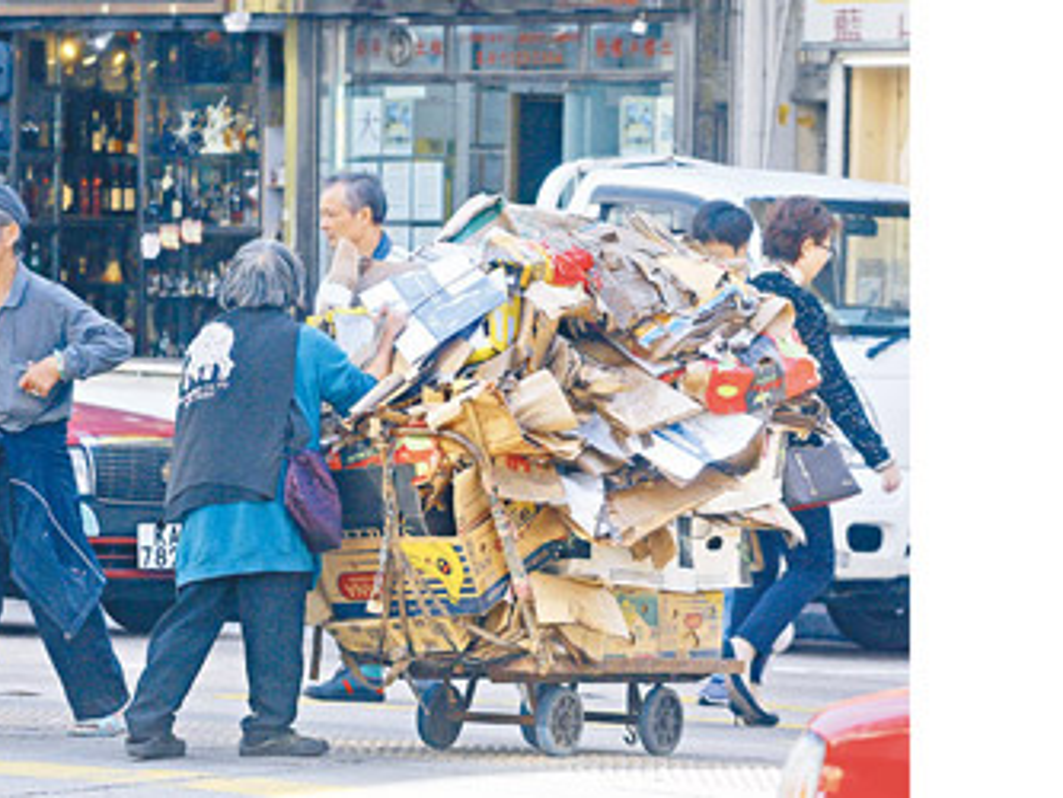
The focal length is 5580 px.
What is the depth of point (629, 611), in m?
17.784
